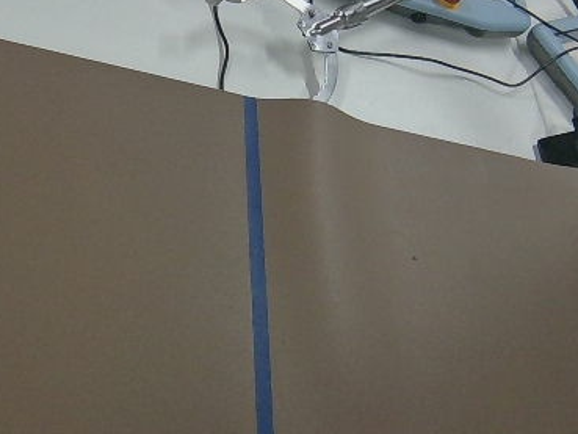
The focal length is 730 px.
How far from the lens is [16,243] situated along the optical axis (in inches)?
15.82

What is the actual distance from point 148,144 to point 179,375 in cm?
15.7

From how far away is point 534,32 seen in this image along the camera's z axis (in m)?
0.89

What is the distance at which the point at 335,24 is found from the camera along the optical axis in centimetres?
73.5

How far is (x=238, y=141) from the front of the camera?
511 mm

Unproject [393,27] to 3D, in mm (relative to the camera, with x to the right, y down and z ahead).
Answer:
(117, -213, 831)

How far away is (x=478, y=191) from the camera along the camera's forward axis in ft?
1.92

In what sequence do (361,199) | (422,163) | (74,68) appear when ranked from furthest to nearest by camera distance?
1. (422,163)
2. (361,199)
3. (74,68)

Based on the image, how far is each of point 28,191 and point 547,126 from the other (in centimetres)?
62.0

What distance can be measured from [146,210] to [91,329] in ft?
0.29

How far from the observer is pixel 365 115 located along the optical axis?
2.421 ft

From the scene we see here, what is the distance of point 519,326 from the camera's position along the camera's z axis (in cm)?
53.0

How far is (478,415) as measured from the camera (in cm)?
47.6

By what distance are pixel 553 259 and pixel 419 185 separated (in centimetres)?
11.9

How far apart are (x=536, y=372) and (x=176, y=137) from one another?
0.29 m

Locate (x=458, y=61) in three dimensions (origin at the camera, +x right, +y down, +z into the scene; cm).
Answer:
(19.0, -17.6, 84.4)

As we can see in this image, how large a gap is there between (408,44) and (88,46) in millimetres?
366

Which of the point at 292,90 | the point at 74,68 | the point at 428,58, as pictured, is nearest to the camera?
the point at 74,68

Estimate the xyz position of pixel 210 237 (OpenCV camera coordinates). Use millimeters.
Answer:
(-50, 13, 460)

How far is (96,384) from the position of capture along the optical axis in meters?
0.38

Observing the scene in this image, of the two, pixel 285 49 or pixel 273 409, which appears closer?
pixel 273 409

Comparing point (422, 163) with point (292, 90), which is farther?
point (292, 90)

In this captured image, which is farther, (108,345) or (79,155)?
(79,155)
